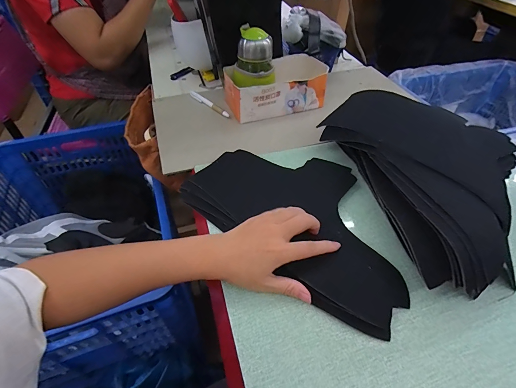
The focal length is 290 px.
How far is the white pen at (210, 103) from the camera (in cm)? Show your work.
Edge pixels: (190, 92), (230, 117)
Actual size across the view ≈ 10.0 cm
Size in the image = sqrt((230 - 190)^2 + (117 - 92)^2) = 47 px
Depth = focal length * actual size / size in the image = 290 * 10.0 / 47 = 61.7 cm
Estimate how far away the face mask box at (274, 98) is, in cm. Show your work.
Edge pixels: (225, 96), (327, 78)
Actual size across the view ≈ 21.1 cm
Size in the image = sqrt((327 - 225)^2 + (96 - 78)^2) = 104 px
Depth = focal length * actual size / size in the image = 290 * 21.1 / 104 = 58.8 cm
